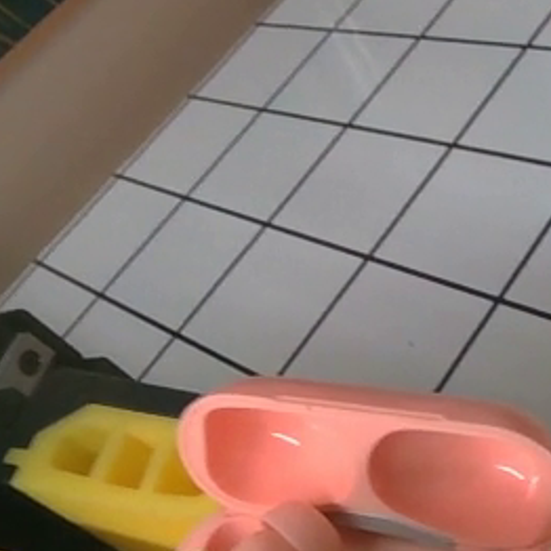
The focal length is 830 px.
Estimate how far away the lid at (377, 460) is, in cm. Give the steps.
Physical size ≈ 1.9 cm
Opposite edges: (369, 519), (388, 392)
Apparent size = √((388 - 369)² + (519 - 392)²) = 128 px
Distance = focal length × physical size / apparent size = 830 × 1.9 / 128 = 12.3 cm
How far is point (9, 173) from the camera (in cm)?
72.4
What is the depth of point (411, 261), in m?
0.506
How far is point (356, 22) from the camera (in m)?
0.709
